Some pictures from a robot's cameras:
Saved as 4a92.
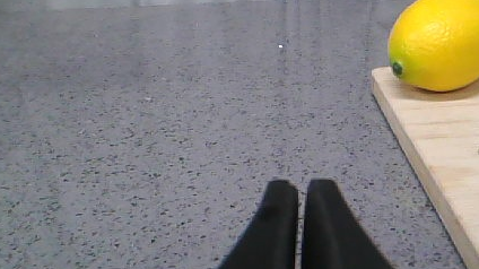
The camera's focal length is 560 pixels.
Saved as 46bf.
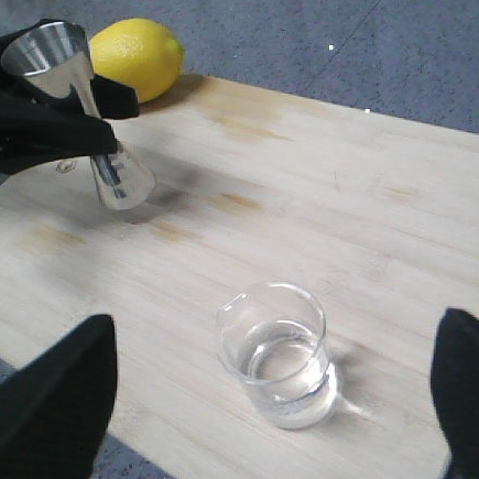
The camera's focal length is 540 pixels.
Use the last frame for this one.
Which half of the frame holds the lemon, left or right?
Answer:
Left
